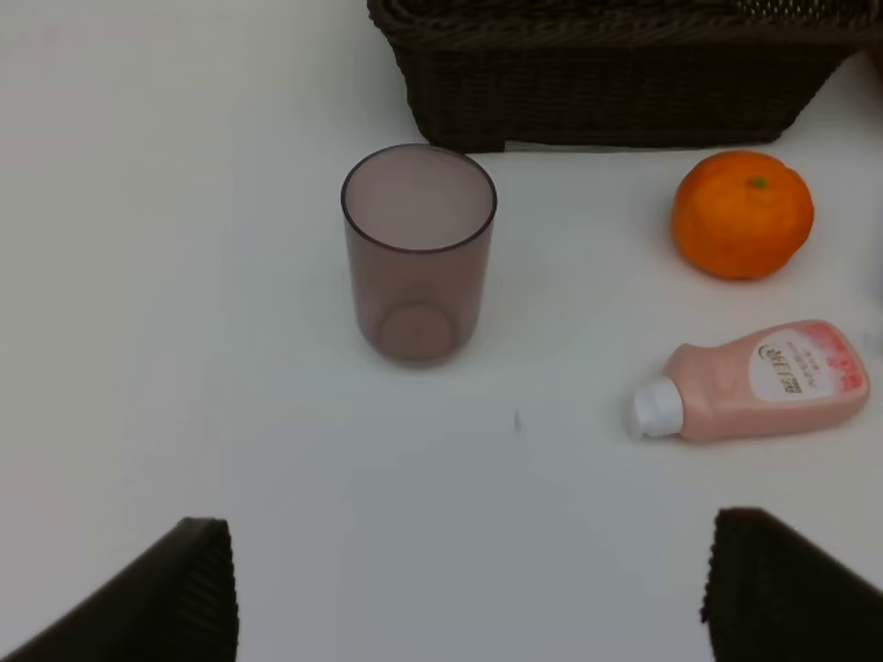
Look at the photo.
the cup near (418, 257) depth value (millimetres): 360
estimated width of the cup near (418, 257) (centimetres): 7
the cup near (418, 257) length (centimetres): 11
